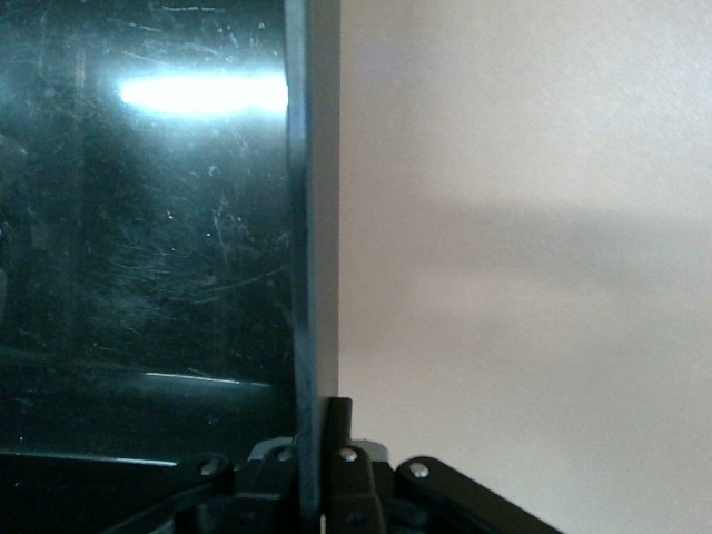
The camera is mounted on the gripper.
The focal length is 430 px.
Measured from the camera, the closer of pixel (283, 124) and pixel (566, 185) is pixel (283, 124).
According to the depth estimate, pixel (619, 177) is 19.6 cm from the camera.
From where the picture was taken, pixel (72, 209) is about 19.0 cm away.
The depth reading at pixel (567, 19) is 17.8 cm.
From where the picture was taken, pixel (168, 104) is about 17.3 cm away.
